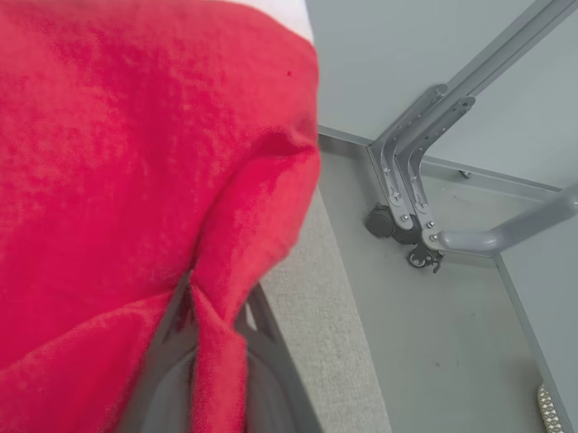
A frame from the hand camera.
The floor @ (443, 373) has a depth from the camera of 73.2 cm.
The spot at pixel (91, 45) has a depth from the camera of 10.8 cm.
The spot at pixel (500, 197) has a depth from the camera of 117.3 cm.
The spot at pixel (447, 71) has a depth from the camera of 79.5 cm.
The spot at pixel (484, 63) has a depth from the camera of 78.5 cm.
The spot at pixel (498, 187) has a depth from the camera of 115.8 cm.
